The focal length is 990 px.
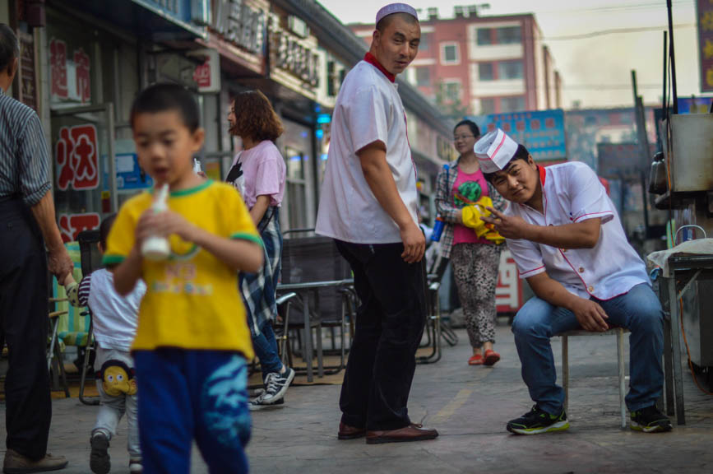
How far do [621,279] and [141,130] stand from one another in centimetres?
288

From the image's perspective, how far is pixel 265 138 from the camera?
21.6 feet

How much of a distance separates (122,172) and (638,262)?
8.21 m

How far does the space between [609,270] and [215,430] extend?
2745mm

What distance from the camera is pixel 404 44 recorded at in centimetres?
490

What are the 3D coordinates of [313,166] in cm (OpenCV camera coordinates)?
(-100, -165, 2334)

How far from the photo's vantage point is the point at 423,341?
11773mm

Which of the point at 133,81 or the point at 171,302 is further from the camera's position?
the point at 133,81

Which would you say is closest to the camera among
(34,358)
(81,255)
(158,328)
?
(158,328)

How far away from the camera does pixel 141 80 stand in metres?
13.2

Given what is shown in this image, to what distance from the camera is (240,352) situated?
9.37 feet

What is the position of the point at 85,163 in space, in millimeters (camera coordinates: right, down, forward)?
(-3076, -837, 11305)

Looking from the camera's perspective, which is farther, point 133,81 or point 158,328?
point 133,81

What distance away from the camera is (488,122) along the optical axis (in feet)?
85.6

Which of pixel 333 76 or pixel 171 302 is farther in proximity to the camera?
pixel 333 76

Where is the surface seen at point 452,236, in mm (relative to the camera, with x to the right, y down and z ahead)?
(856, -4, 8844)

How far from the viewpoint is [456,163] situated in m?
9.11

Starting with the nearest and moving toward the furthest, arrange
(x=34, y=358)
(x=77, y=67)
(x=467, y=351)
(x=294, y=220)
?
(x=34, y=358)
(x=467, y=351)
(x=77, y=67)
(x=294, y=220)

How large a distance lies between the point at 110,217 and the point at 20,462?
4.39 feet

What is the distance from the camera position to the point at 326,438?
5.08 metres

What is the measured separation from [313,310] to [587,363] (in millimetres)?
2306

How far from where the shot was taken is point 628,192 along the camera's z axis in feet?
85.5

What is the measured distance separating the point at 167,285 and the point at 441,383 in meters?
4.80
